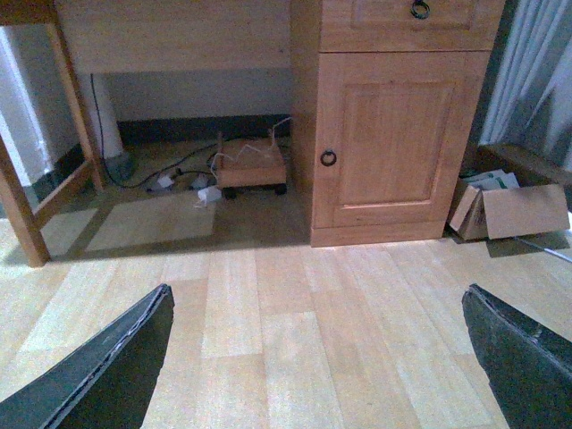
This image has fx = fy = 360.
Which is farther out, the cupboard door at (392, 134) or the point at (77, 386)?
The cupboard door at (392, 134)
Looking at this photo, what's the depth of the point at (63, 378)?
66 millimetres
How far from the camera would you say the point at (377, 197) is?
963 millimetres
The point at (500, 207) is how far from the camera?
923 millimetres
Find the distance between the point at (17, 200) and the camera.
919 millimetres
